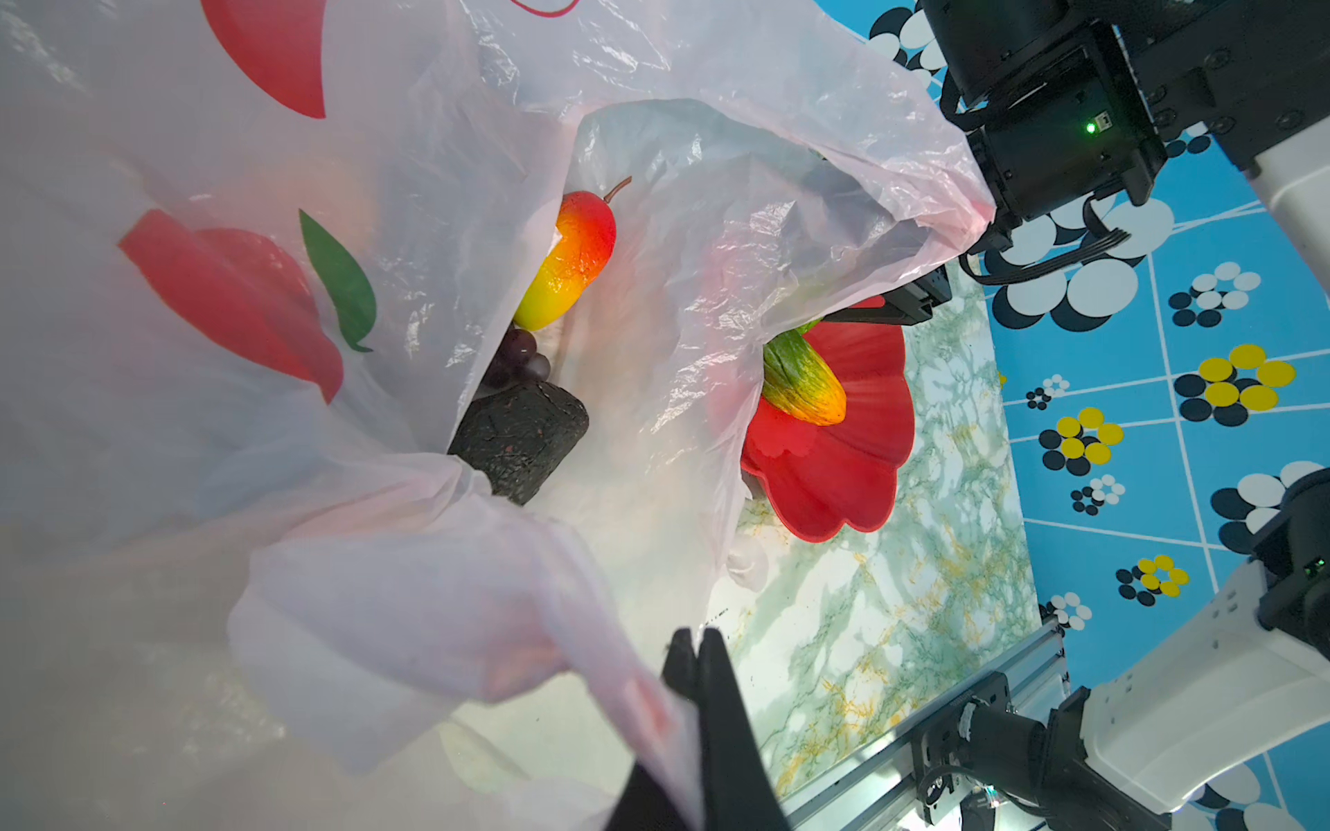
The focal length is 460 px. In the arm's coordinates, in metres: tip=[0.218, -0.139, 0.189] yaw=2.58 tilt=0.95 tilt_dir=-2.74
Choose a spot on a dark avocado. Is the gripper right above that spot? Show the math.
Dark avocado: pixel (521, 438)
Spot straight below the gripper: (462, 578)
Gap right in the image ≈ 0.005 m
Gap up in the image ≈ 0.058 m
Image right, in the arm's axes = (cos(yaw), sin(yaw)) = (cos(2.58), sin(2.58)) = (-0.846, 0.533)
Image up, in the arm's axes = (-sin(yaw), cos(yaw)) = (-0.533, -0.846)
Move = gap right * image right + gap up * image up = 0.005 * (-0.846, 0.533) + 0.058 * (-0.533, -0.846) = (-0.035, -0.046) m
Goal = tip + move = (0.218, -0.139) + (-0.035, -0.046) = (0.183, -0.185) m
Length of the move = sqrt((-0.035)^2 + (-0.046)^2) = 0.058 m
Lined up (within 0.02 m)? 0.058 >= 0.02, so no
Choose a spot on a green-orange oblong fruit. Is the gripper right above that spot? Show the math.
Green-orange oblong fruit: pixel (802, 378)
Spot straight below the gripper: (462, 578)
Gap right in the image ≈ 0.209 m
Gap up in the image ≈ 0.121 m
Image right, in the arm's axes = (cos(yaw), sin(yaw)) = (cos(2.58), sin(2.58)) = (-0.846, 0.533)
Image up, in the arm's axes = (-sin(yaw), cos(yaw)) = (-0.533, -0.846)
Move = gap right * image right + gap up * image up = 0.209 * (-0.846, 0.533) + 0.121 * (-0.533, -0.846) = (-0.241, 0.009) m
Goal = tip + move = (0.218, -0.139) + (-0.241, 0.009) = (-0.023, -0.130) m
Length of the move = sqrt((-0.241)^2 + 0.009^2) = 0.241 m
Lined up (within 0.02 m)? 0.241 >= 0.02, so no
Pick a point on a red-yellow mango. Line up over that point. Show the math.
Red-yellow mango: pixel (569, 258)
Spot straight below the gripper: (462, 578)
Gap right in the image ≈ 0.023 m
Gap up in the image ≈ 0.149 m
Image right, in the arm's axes = (cos(yaw), sin(yaw)) = (cos(2.58), sin(2.58)) = (-0.846, 0.533)
Image up, in the arm's axes = (-sin(yaw), cos(yaw)) = (-0.533, -0.846)
Move = gap right * image right + gap up * image up = 0.023 * (-0.846, 0.533) + 0.149 * (-0.533, -0.846) = (-0.099, -0.114) m
Goal = tip + move = (0.218, -0.139) + (-0.099, -0.114) = (0.119, -0.253) m
Length of the move = sqrt((-0.099)^2 + (-0.114)^2) = 0.151 m
Already lined up (within 0.02 m)? 0.151 >= 0.02, so no
